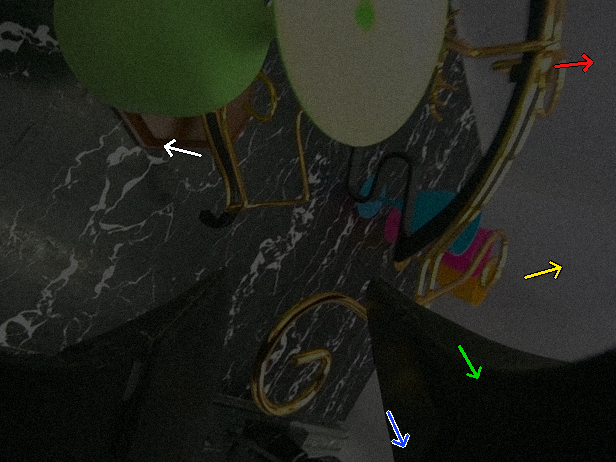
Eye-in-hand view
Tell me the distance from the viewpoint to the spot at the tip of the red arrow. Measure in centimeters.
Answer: Somewhere near 59.2 cm.
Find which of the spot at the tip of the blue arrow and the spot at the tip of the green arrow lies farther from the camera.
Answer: The spot at the tip of the blue arrow, by depth.
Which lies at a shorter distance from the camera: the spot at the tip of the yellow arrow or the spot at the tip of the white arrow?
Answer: I'd say the spot at the tip of the white arrow.
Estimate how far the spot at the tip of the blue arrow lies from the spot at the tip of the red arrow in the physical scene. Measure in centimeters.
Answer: Approximately 73.8 cm.
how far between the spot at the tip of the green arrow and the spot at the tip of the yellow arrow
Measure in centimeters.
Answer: Best guess: 95.3 cm.
